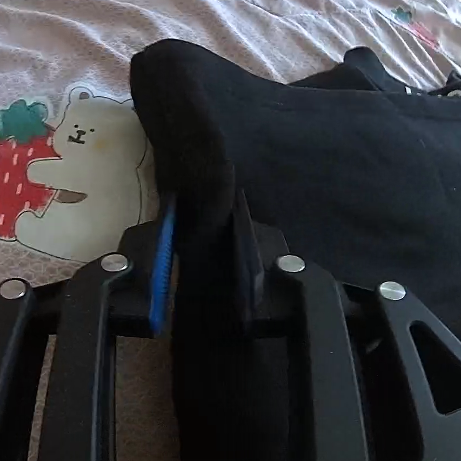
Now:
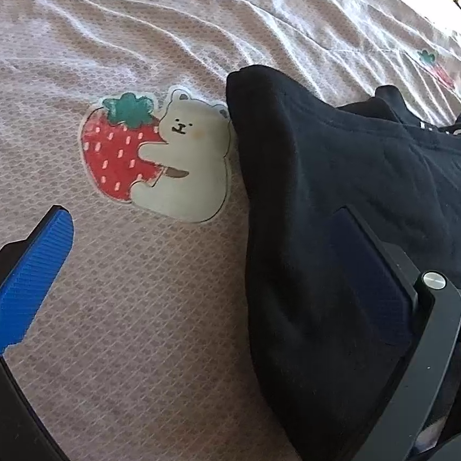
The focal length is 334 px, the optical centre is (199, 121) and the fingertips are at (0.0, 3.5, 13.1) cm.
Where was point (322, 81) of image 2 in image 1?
[275, 53]
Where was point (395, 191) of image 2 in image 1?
[375, 183]
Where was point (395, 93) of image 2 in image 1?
[370, 56]
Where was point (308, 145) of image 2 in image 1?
[244, 141]
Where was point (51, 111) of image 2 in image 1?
out of view
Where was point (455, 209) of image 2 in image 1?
out of view
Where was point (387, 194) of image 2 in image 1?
[364, 189]
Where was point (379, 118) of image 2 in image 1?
[351, 89]
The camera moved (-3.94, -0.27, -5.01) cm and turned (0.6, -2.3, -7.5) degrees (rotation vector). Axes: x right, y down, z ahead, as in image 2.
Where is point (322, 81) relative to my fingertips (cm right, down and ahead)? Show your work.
Same point in image 1: (275, 53)
Lens distortion: too large to triangulate
Depth by eye ≈ 27.5 cm
Right of the camera ≈ 10.7 cm
Down from the camera ≈ -3.4 cm
Offset = (right, down, depth) − fingertips = (10.7, -3.4, 27.5) − (0.0, 3.5, 13.1) = (10.7, -6.9, 14.4) cm
Between the fingers? no
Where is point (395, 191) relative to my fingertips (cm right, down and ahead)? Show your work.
Same point in image 1: (375, 183)
Lens distortion: too large to triangulate
Depth by eye ≈ 18.1 cm
Right of the camera ≈ 12.3 cm
Down from the camera ≈ 4.4 cm
Offset = (right, down, depth) − fingertips = (12.3, 4.4, 18.1) − (0.0, 3.5, 13.1) = (12.3, 0.9, 5.0) cm
Between the fingers? no
